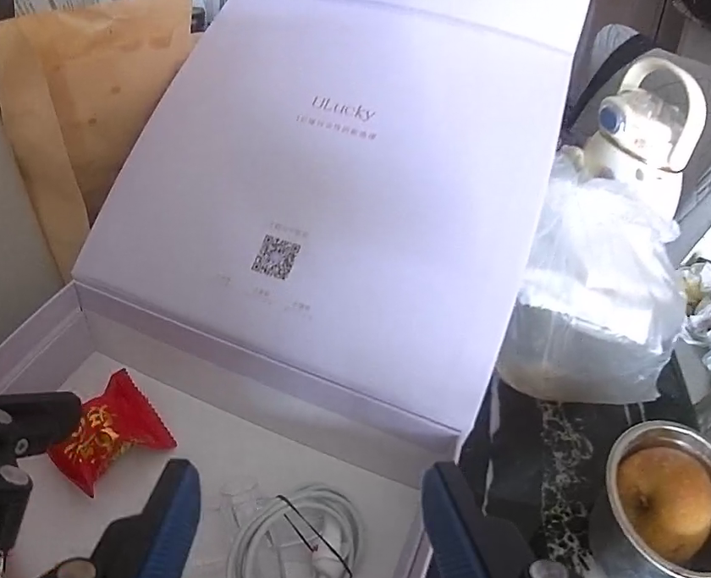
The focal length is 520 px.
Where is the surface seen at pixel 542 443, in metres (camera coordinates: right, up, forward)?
(0.116, -0.092, 0.294)

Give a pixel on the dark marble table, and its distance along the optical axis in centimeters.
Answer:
(533, 453), 28.7 centimeters

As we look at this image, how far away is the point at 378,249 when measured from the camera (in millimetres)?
245

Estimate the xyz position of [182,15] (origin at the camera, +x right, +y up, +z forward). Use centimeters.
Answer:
(-10.1, 17.0, 27.5)

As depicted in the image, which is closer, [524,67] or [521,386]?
[524,67]

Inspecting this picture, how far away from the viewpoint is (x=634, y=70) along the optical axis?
1.285 ft

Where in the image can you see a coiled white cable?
(300, 550)

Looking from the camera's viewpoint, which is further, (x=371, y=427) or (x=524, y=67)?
(x=524, y=67)

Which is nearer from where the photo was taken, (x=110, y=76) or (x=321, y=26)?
(x=110, y=76)

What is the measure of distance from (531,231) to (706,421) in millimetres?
324

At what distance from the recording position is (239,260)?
0.250 meters

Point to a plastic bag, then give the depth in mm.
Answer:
(601,292), 257 mm

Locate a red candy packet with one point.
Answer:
(110,432)

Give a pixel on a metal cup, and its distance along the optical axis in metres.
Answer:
(673, 516), 0.200 metres

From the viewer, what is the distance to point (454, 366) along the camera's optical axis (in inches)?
8.94

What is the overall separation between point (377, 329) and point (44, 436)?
14.8 centimetres

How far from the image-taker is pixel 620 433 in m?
0.307

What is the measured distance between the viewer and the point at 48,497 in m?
0.214

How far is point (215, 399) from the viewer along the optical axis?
10.66 inches

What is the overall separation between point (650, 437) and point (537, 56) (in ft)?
0.732

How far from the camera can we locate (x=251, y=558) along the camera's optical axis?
19.5 centimetres

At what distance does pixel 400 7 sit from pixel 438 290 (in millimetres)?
183
